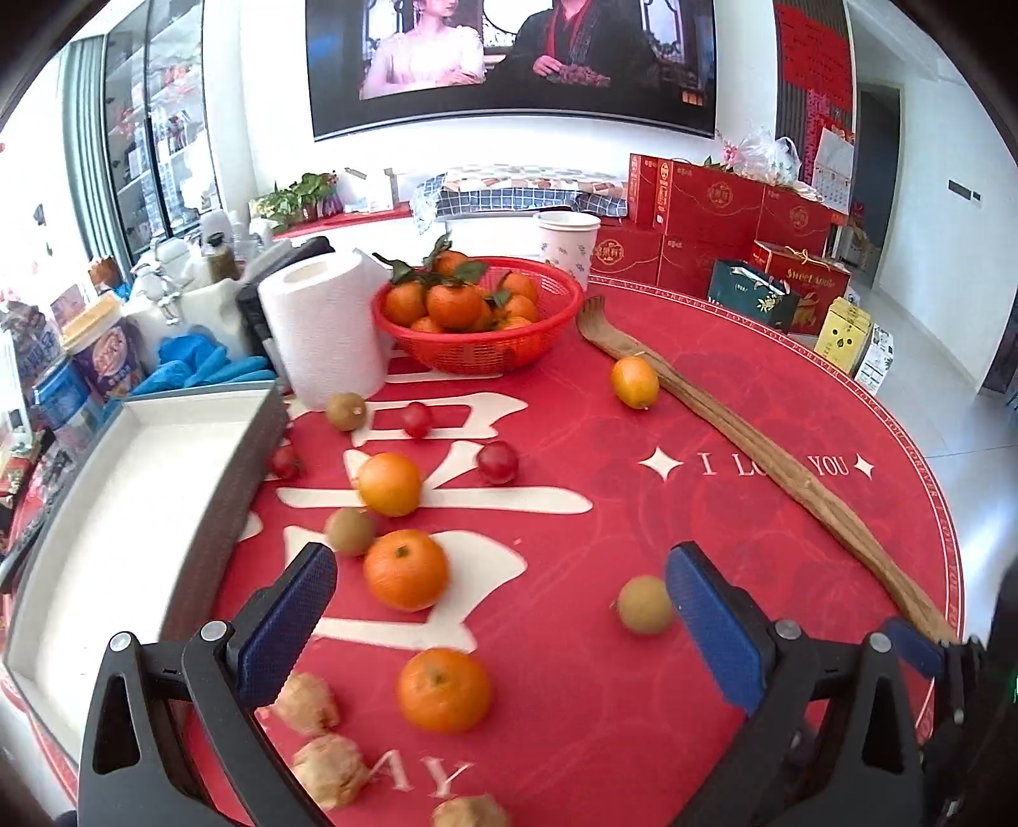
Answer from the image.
(1) To get to the long wooden back scratcher in this view, which way must the small round red fruit at (496,460) slide, left or right?
Solution: right
(2) In terms of width, is the small round red fruit at (496,460) smaller than 1 centimetre? Yes or no?
Solution: no
